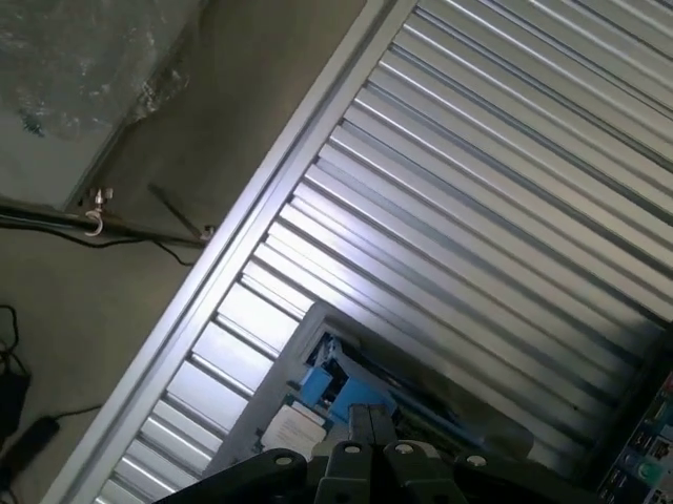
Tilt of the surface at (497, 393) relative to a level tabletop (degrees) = 0°
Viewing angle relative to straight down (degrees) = 4°
